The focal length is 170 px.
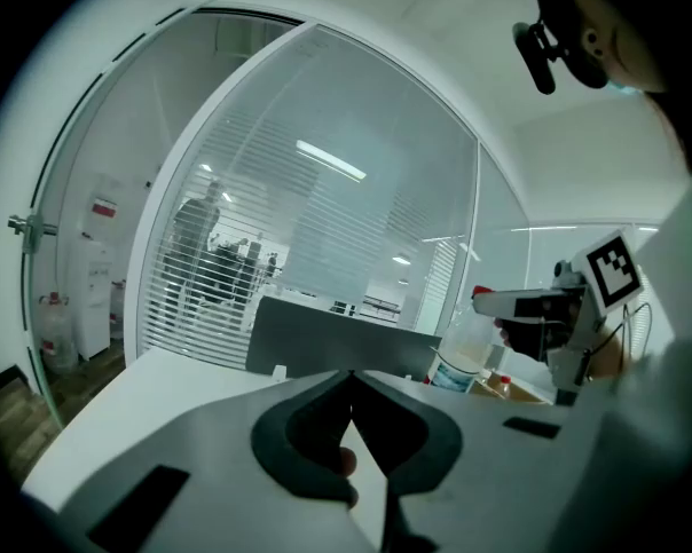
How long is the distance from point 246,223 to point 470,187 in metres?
1.182

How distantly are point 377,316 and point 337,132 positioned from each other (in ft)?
2.408

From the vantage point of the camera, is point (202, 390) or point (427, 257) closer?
point (202, 390)

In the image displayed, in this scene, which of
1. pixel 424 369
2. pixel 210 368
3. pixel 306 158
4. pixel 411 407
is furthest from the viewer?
pixel 424 369

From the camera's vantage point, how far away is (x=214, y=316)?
17.25 inches

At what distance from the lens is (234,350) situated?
442mm

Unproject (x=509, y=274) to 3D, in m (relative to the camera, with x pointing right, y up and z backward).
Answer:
(1.364, 0.032, -1.120)

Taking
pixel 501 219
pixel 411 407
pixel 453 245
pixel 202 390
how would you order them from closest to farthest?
pixel 411 407 < pixel 202 390 < pixel 453 245 < pixel 501 219

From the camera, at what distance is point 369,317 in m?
0.664

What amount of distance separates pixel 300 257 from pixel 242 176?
1.037 ft

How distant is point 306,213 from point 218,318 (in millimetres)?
430

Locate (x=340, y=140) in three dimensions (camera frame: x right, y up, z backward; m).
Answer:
(-0.020, 0.507, -0.549)

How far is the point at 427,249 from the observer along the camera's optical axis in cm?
74.7

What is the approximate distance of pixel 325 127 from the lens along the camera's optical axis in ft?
1.713

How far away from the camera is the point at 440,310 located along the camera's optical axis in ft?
2.686

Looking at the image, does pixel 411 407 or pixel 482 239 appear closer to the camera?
pixel 411 407

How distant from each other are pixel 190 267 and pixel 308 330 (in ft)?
1.322

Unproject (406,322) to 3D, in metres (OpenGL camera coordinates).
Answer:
(0.271, -0.206, -0.735)

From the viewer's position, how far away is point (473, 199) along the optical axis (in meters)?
0.846

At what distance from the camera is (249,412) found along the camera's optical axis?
0.162 ft

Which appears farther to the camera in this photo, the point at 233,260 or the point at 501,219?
the point at 501,219

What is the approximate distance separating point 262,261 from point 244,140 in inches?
15.95

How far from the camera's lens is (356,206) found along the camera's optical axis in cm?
60.3
